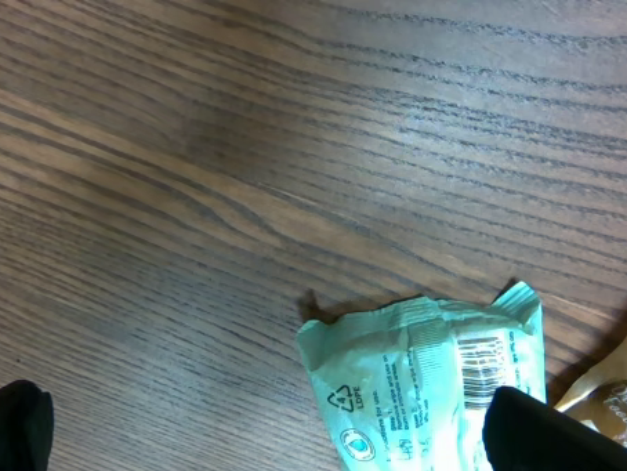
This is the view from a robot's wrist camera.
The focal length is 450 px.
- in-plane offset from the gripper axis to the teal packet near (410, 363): right by 2 in / down by 1 in
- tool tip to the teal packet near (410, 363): 3 in
